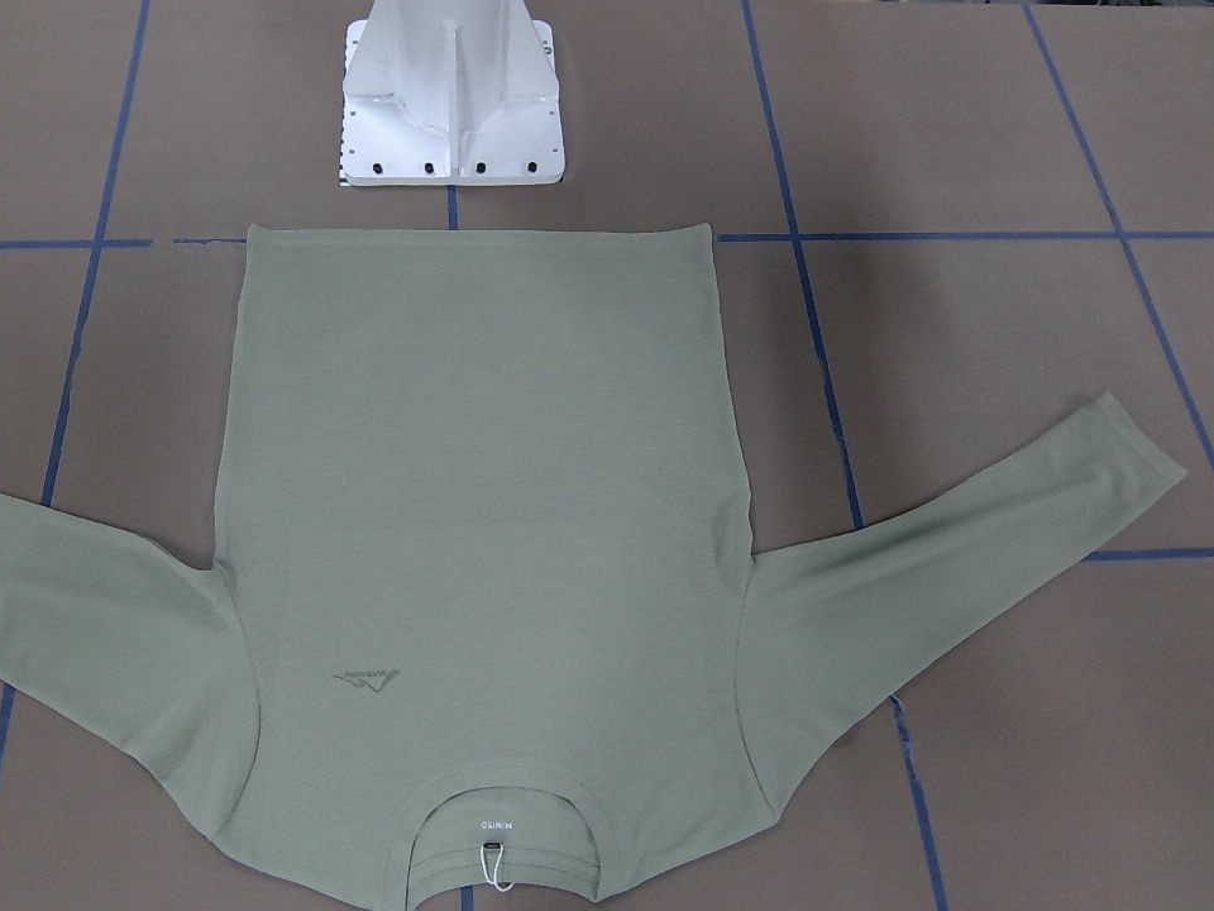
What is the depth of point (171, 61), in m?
1.088
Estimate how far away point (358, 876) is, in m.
0.718
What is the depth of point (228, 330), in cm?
93.2
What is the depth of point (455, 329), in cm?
94.5
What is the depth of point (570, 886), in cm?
72.2
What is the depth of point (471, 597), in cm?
82.3
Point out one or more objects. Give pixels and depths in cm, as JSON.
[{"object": "green long-sleeve shirt", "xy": [481, 623], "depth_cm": 81.4}, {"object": "white shirt tag string", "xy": [500, 853], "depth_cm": 72.6}]
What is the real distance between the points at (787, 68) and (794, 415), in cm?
51.2
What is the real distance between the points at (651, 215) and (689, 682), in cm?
53.9
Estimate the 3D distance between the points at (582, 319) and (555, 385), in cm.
9.2
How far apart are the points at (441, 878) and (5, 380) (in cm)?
65.6
